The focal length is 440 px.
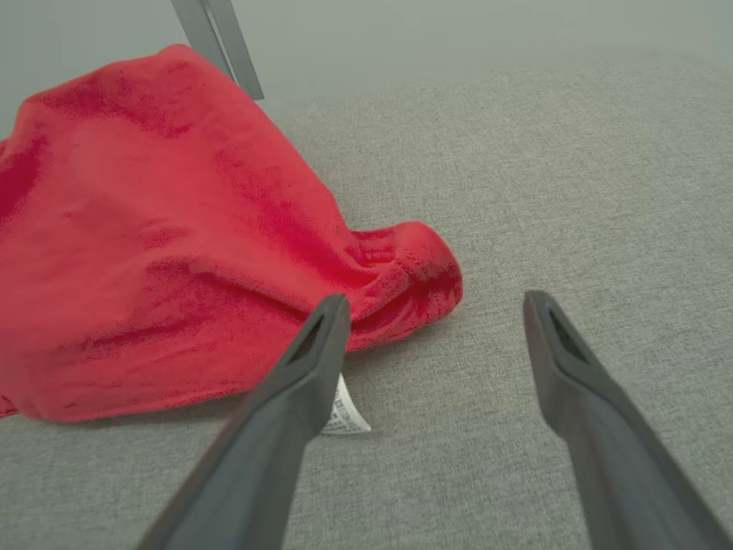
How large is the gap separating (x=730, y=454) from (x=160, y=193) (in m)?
0.26

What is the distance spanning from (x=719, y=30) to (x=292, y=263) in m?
0.85

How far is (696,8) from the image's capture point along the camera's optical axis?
24.17 inches

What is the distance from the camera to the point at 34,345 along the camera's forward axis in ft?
0.56

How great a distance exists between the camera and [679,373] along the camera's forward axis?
160 mm

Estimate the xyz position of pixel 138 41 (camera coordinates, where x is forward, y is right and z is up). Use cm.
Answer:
(64.9, -32.3, 33.3)

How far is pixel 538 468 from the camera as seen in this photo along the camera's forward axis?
0.15 metres

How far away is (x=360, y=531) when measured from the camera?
0.486ft

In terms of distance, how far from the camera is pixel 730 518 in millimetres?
128

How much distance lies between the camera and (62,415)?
0.18m

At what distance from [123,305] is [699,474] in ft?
0.71

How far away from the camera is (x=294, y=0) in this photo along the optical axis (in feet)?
2.03

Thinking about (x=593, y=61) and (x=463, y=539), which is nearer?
(x=463, y=539)

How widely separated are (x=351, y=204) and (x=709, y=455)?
0.673ft

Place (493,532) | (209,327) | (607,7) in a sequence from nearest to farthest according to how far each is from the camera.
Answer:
(493,532)
(209,327)
(607,7)

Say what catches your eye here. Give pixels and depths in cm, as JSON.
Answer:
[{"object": "red cloth", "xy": [103, 255], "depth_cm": 20.0}]

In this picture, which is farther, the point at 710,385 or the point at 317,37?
the point at 317,37

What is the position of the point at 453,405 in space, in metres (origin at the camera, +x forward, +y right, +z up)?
(0.168, 0.034, -0.051)
